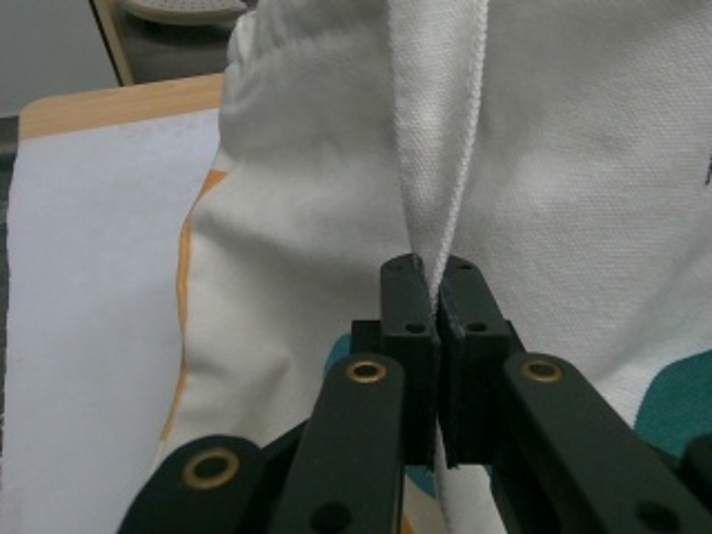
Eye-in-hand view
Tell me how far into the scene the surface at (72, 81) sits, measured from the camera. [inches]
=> 51.1 inches
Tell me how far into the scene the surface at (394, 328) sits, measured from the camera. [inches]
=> 3.1 inches
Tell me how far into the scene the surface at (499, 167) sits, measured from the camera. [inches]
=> 4.6 inches
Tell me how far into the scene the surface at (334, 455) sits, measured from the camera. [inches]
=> 2.2 inches
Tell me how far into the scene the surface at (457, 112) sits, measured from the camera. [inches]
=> 3.6 inches
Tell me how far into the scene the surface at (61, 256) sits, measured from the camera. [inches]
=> 11.8 inches
